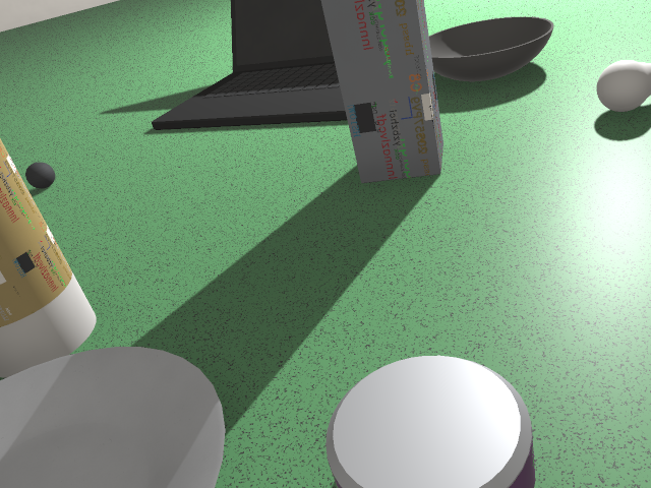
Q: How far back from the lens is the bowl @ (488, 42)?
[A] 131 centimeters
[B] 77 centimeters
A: B
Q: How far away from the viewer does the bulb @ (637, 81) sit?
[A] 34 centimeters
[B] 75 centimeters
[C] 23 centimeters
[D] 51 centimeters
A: D
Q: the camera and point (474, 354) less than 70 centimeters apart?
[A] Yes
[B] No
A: A
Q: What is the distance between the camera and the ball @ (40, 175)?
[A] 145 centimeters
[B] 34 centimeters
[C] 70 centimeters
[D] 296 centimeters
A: C
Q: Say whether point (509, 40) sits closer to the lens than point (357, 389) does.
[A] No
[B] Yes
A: A
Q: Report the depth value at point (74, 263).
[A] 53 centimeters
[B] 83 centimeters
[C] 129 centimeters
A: A
